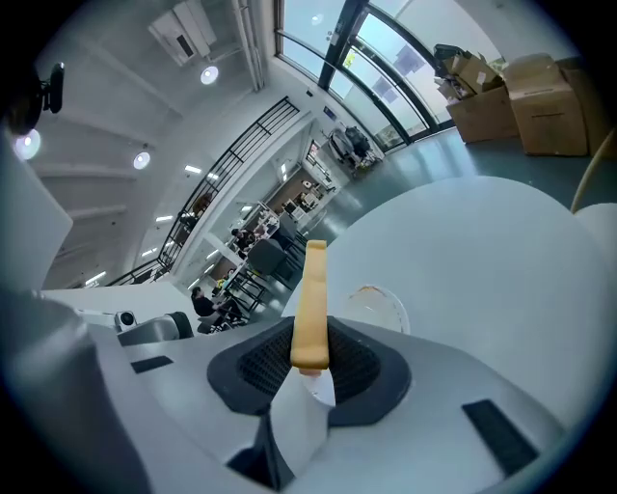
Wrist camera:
pixel [197, 291] z distance from camera (centimetres) = 210
nearer to lens (pixel [229, 137] / pixel [279, 228]) = pixel [279, 228]
distance pixel [279, 228] to pixel [187, 241] (centimetres) = 416
real distance pixel [228, 199] to pixel [229, 137] (centimetres) = 226
